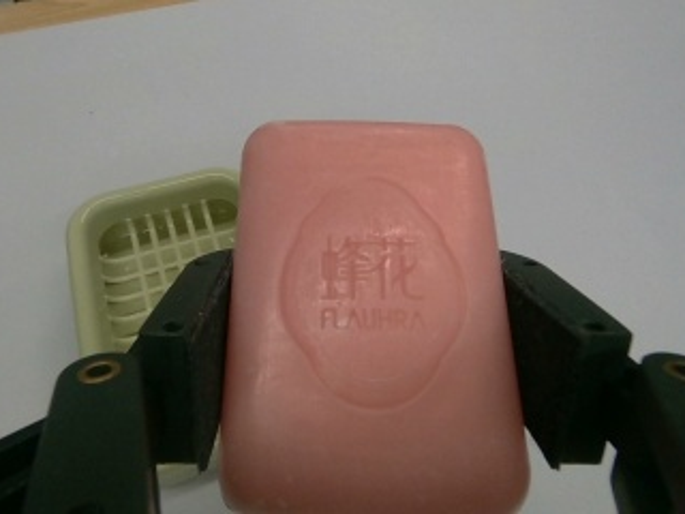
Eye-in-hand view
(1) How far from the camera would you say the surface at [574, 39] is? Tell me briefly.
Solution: Approximately 0.350 m.
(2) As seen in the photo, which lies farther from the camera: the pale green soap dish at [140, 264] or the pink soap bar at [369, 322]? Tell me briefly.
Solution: Looks like the pale green soap dish.
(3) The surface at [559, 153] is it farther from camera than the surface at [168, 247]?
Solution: Yes.
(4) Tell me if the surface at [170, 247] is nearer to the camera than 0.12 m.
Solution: No.
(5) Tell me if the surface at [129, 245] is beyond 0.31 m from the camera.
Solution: No.
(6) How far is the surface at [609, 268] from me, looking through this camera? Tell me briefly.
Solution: Looks like 0.253 m.
